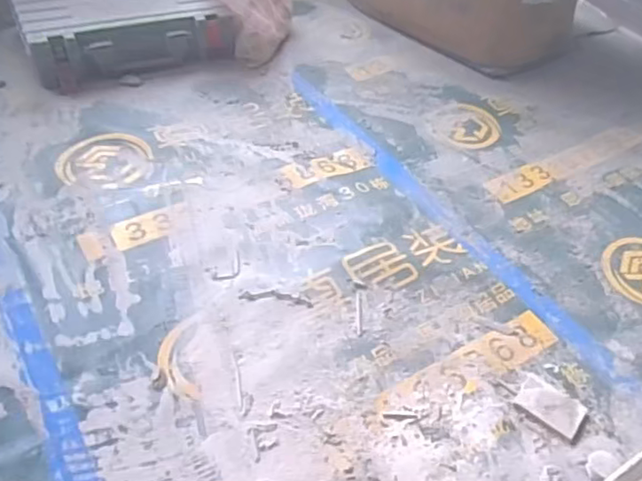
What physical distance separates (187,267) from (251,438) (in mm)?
315

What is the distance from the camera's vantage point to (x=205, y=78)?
1385 mm

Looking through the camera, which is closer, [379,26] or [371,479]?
[371,479]

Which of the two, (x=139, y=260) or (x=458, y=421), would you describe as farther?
(x=139, y=260)

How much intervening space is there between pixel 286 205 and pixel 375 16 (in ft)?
2.556

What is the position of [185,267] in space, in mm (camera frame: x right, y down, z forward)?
(-213, 42, 982)

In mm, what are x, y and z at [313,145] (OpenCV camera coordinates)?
(-15, -190, 1227)

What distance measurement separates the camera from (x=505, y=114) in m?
1.328

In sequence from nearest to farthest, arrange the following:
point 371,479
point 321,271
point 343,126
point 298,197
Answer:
point 371,479 → point 321,271 → point 298,197 → point 343,126

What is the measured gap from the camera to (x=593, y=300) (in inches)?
38.25

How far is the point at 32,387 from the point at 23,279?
0.643ft

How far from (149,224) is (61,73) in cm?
45.2

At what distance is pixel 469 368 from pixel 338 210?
1.226ft

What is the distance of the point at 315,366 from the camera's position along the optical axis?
0.864m

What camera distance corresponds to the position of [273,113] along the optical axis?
1291 mm

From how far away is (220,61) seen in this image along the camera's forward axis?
4.722ft

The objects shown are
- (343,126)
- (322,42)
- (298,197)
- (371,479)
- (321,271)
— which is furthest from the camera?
(322,42)

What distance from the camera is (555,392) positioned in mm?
834

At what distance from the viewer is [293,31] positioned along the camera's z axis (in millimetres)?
1541

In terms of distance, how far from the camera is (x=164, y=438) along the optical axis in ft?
2.552

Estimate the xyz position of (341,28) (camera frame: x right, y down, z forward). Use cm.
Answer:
(5.4, -54.0, 155.5)

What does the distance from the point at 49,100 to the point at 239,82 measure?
1.282 feet
